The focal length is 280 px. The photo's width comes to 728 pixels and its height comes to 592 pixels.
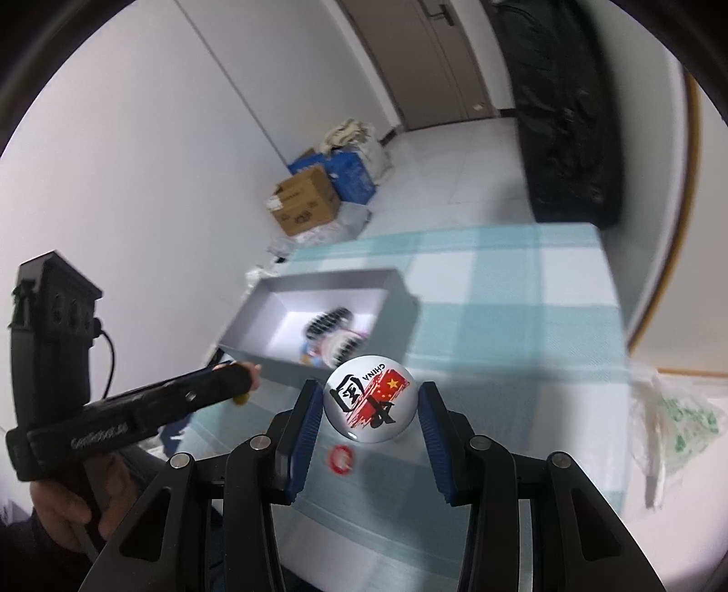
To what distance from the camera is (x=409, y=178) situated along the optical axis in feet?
4.753

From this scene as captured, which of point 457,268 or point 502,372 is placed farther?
point 457,268

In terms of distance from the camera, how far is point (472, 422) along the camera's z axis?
0.581ft

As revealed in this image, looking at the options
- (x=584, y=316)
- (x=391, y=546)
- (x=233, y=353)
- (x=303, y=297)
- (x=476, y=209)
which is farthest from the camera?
(x=476, y=209)

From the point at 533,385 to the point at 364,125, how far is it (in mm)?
1605

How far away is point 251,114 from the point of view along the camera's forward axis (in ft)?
3.321

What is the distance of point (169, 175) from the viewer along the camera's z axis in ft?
2.552

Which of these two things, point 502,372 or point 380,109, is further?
point 380,109

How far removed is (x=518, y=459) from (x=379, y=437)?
6.0cm

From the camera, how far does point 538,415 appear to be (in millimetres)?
157

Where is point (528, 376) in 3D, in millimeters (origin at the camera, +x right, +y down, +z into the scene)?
(114, 44, 178)

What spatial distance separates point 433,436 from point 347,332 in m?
0.173

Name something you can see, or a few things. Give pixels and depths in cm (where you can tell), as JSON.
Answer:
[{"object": "plastic bag", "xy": [674, 419]}, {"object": "round white badge", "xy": [371, 405], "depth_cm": 11.6}, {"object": "box", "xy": [255, 337], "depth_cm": 30.9}]

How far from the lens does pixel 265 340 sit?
1.059 feet

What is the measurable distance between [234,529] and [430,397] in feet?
0.272

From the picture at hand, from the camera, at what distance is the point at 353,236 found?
1.202 metres

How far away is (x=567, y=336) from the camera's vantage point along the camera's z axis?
0.589ft

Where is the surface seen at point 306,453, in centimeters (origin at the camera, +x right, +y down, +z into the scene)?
(-2.1, 4.5, 8.2)
